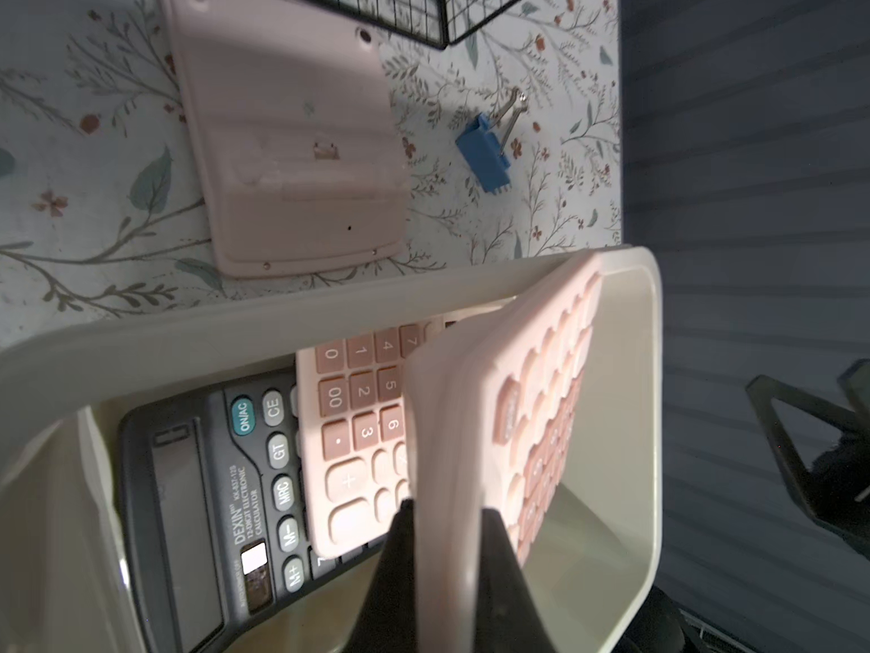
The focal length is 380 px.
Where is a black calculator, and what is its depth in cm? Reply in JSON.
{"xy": [222, 560], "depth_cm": 17.6}
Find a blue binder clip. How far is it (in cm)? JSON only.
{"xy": [481, 145], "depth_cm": 30.3}
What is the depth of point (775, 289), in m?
0.447
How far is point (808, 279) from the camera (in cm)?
42.4
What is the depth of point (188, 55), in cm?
17.9
